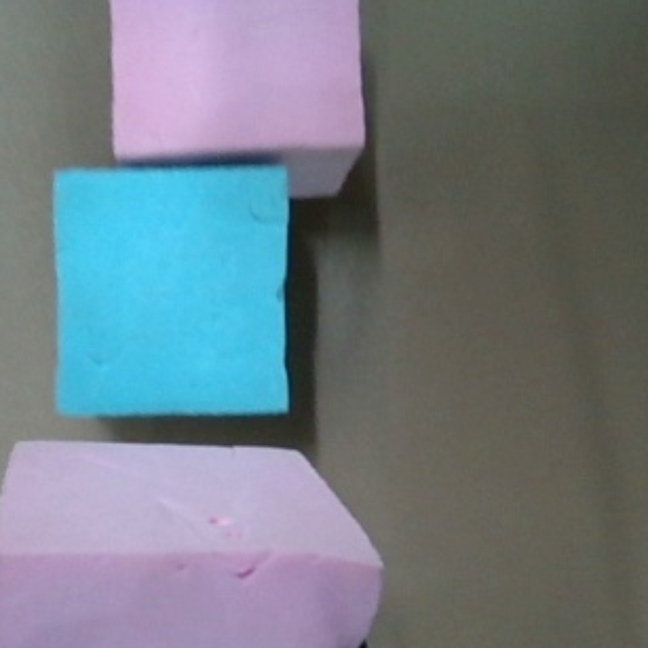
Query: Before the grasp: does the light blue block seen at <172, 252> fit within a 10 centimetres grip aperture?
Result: yes
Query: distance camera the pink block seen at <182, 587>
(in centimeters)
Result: 12.9 centimetres
